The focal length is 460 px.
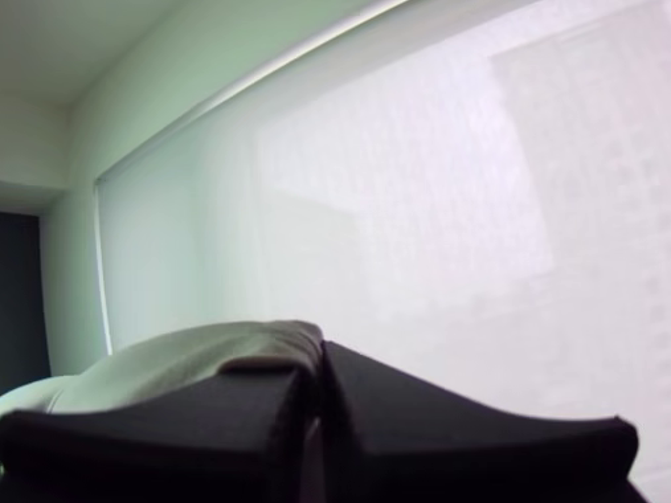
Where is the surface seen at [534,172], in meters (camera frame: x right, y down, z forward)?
(0.317, -0.123, 0.669)

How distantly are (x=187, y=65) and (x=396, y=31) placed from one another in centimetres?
61.3

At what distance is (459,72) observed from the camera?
733 millimetres

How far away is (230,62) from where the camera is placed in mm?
1016

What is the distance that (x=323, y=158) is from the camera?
87.6 cm

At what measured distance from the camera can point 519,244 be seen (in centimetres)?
68.1

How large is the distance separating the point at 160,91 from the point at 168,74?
5.5 cm

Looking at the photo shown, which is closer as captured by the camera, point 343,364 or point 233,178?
point 343,364

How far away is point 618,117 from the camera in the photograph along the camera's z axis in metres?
0.59

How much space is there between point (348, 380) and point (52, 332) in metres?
1.90

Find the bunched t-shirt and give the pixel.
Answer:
(171, 360)

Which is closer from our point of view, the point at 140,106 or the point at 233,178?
the point at 233,178

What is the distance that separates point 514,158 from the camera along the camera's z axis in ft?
2.25

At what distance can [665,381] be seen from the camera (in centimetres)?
54.5

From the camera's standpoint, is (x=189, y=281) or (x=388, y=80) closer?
(x=388, y=80)

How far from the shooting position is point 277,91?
944mm

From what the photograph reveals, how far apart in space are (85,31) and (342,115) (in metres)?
0.99

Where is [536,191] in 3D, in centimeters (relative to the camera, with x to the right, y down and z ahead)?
(31.9, -9.3, 66.7)
